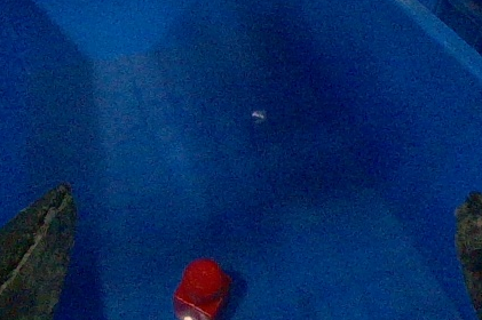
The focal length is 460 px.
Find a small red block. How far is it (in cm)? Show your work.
Position in the image: (203, 297)
Opposite edges: (179, 284), (224, 304)
Apparent size = √((224 − 179)² + (304 − 284)²) = 49 px
Real size ≈ 3.3 cm
Depth = focal length × real size ÷ apparent size = 460 × 3.3 ÷ 49 = 31.0 cm
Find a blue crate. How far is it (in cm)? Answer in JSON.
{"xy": [196, 77], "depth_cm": 53.9}
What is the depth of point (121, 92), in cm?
51.8
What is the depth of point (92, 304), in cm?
34.5
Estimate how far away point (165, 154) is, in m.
0.454
